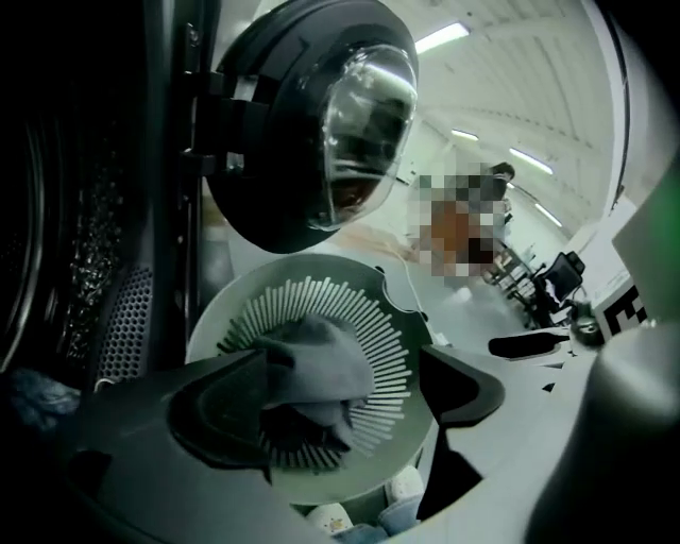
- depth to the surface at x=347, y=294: 35.7 cm.
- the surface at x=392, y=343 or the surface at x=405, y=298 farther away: The surface at x=405, y=298.
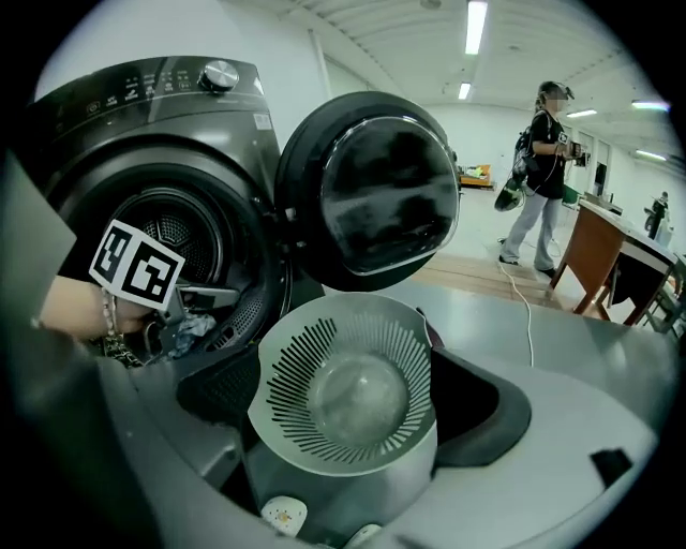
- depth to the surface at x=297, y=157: 22.5 cm.
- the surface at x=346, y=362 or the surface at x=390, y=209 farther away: The surface at x=346, y=362.
